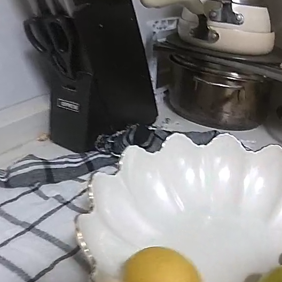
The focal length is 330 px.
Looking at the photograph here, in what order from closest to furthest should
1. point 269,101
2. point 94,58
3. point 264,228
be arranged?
point 264,228
point 94,58
point 269,101

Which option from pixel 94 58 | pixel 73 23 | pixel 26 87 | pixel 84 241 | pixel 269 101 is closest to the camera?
pixel 84 241

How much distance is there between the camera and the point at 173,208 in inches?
13.71

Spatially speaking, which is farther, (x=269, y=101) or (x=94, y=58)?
(x=269, y=101)

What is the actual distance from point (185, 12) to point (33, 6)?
0.897 ft

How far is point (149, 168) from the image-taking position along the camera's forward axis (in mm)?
349

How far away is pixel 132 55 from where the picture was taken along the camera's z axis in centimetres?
46.3

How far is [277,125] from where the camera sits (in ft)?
2.004

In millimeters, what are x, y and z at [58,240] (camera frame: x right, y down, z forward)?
(-83, 98, 312)

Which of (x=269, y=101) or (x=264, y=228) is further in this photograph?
(x=269, y=101)

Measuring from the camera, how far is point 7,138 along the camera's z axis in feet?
1.521

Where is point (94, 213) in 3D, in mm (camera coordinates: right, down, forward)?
(-39, 60, 266)

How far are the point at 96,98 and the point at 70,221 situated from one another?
175 millimetres

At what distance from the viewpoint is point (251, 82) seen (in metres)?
0.529

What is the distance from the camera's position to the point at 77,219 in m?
0.237

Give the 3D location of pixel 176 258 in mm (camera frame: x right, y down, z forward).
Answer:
(26, 81, 221)

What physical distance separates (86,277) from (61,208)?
0.104 metres

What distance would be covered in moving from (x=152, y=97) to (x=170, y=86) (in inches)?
3.80

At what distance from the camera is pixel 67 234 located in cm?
32.0

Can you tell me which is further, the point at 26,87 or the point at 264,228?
the point at 26,87

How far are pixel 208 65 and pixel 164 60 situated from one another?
0.319ft

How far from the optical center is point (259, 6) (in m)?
0.509

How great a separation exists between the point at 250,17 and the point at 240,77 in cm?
10.5
